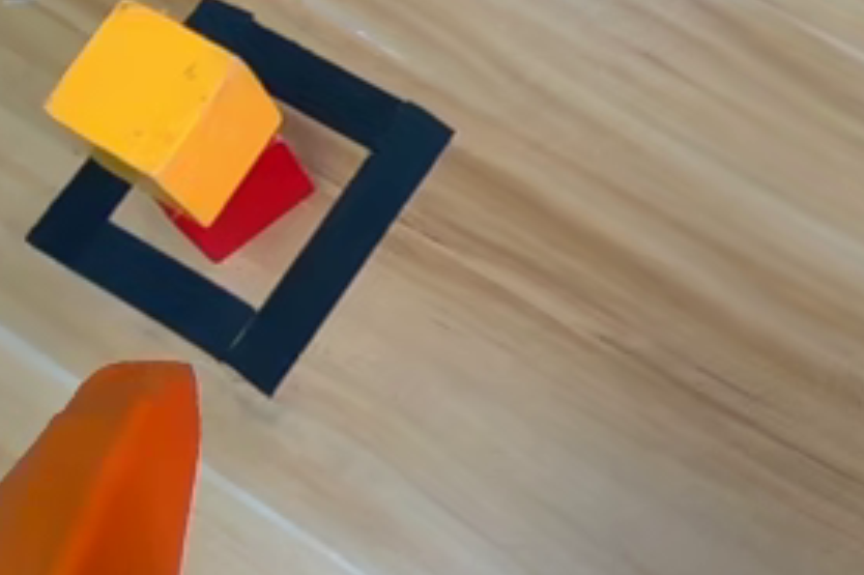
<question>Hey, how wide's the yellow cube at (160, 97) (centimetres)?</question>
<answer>5 centimetres.</answer>
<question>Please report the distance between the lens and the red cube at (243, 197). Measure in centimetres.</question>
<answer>36 centimetres.</answer>
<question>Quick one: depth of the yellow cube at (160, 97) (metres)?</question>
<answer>0.31 metres.</answer>
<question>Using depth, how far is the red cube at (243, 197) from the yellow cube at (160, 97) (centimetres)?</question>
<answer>5 centimetres.</answer>
